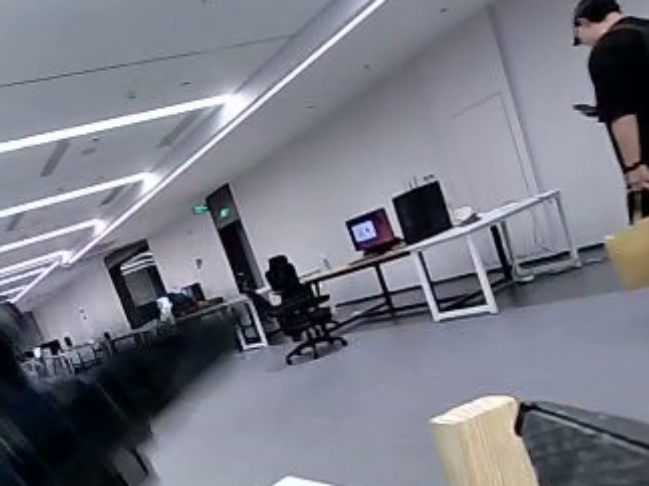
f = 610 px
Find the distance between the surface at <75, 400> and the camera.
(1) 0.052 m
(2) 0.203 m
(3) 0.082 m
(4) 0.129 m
2
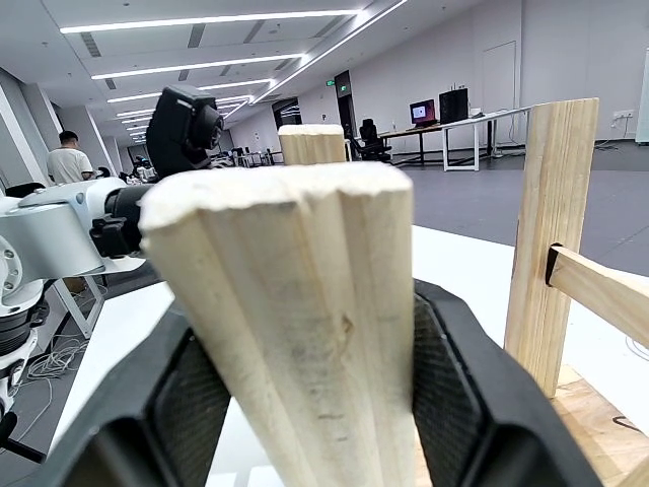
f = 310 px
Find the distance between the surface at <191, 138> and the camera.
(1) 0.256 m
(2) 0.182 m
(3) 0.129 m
2
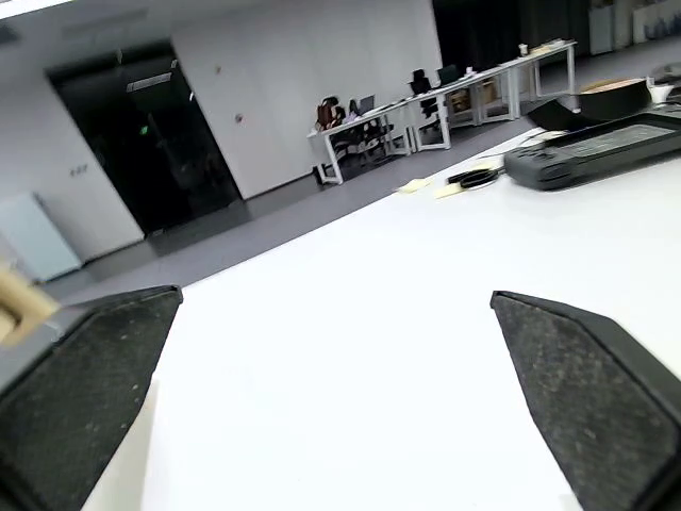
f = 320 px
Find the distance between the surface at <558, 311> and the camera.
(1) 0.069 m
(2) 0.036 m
1
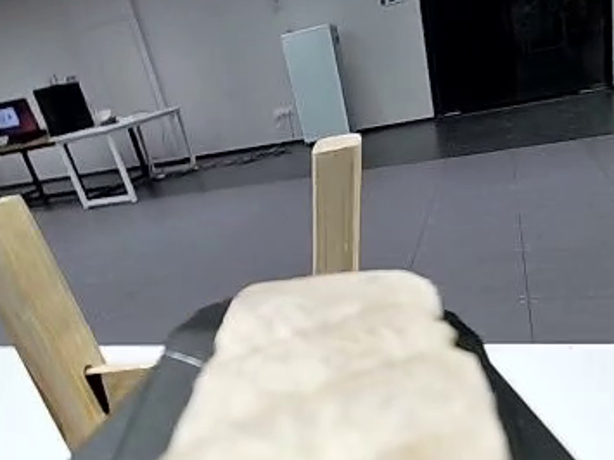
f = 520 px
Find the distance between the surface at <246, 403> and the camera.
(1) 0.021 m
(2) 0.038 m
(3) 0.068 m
3
